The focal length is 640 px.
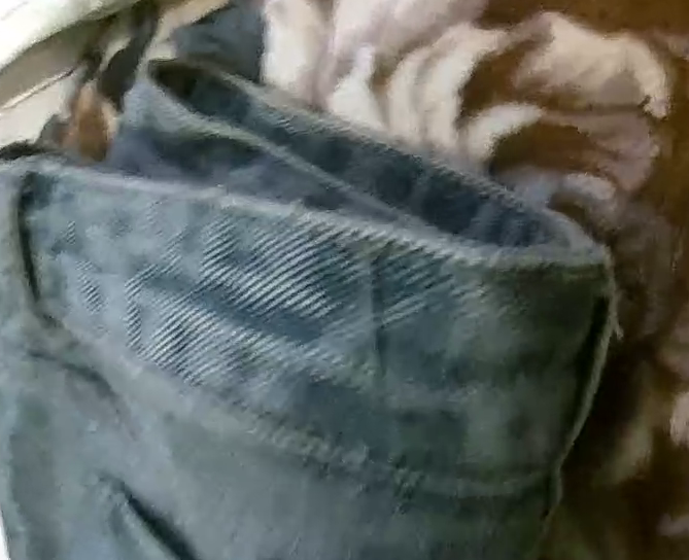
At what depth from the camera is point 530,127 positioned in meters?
0.13

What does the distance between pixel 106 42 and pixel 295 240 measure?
0.694 ft

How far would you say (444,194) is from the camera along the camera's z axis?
13.2 cm

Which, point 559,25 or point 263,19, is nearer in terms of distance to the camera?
point 559,25

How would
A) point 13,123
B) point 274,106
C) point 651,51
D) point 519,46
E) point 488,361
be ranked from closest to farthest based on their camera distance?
point 488,361, point 651,51, point 519,46, point 274,106, point 13,123

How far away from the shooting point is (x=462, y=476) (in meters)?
0.09

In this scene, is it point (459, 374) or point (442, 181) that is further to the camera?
point (442, 181)

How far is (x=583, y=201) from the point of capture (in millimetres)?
118

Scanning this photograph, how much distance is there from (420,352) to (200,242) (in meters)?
0.04

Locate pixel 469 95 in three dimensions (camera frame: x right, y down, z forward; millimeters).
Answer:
(26, -42, 137)

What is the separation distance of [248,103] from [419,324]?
11.3cm

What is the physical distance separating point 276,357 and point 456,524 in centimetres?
4.0

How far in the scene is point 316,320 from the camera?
96mm

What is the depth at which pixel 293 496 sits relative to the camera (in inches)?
4.28

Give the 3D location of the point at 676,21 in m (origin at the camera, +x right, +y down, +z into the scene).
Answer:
(0.059, -0.053, 0.104)

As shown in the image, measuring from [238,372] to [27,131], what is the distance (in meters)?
0.27

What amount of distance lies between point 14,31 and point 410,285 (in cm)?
21.4

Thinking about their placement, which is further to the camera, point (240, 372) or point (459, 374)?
point (240, 372)

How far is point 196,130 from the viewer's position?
164mm

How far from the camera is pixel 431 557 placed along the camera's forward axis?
99mm

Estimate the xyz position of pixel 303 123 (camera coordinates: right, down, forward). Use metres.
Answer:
(-0.011, -0.041, 0.163)

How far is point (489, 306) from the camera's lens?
0.08m

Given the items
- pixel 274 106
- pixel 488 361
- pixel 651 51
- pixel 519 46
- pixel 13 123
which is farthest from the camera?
pixel 13 123
